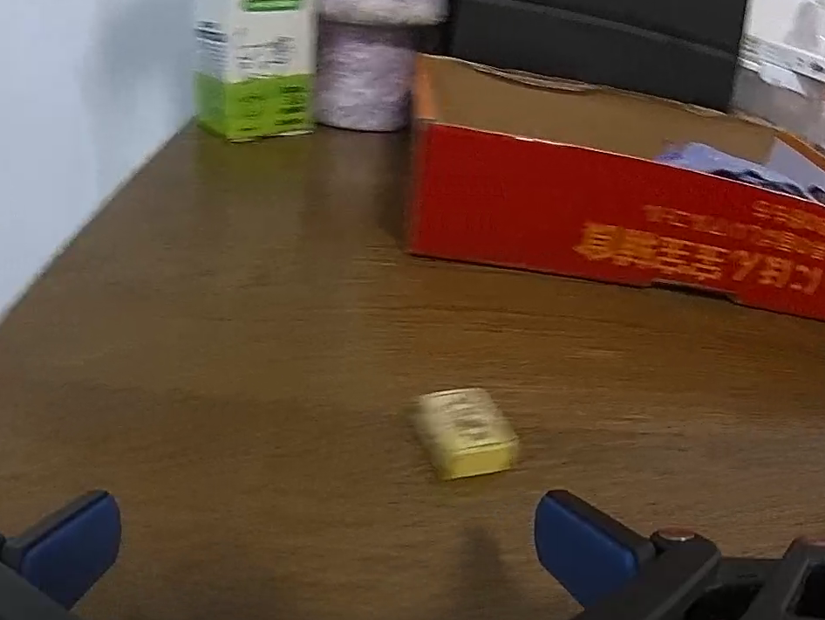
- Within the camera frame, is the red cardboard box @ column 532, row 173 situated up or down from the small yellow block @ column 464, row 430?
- Up
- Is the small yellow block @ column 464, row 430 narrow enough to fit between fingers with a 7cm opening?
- Yes
